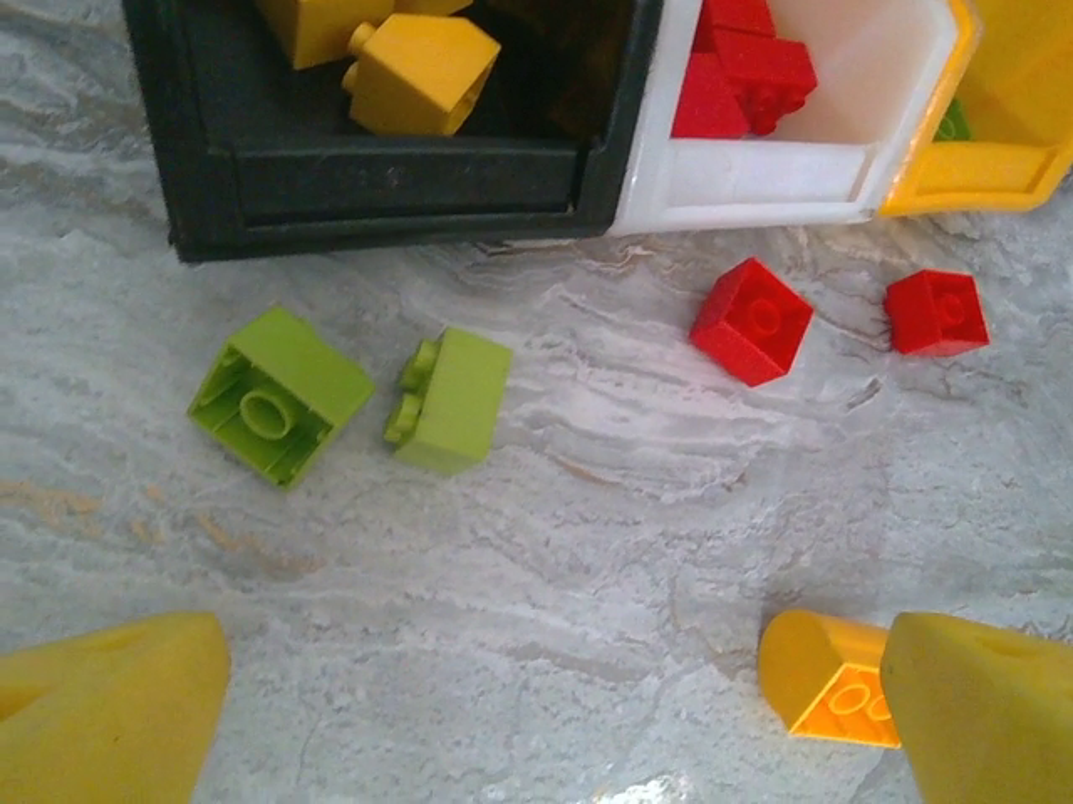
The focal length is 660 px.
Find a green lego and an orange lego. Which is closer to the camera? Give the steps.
Green lego: pixel (277, 394), depth: about 15.3 cm
Orange lego: pixel (817, 660), depth: about 19.8 cm
Comparison: 15.3 < 19.8
Closer to the camera: green lego
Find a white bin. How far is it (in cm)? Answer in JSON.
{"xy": [825, 168], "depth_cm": 23.1}
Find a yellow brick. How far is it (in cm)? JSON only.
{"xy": [414, 82], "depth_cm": 18.2}
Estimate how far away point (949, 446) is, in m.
0.28
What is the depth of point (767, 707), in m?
0.22
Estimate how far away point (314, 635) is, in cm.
16.9
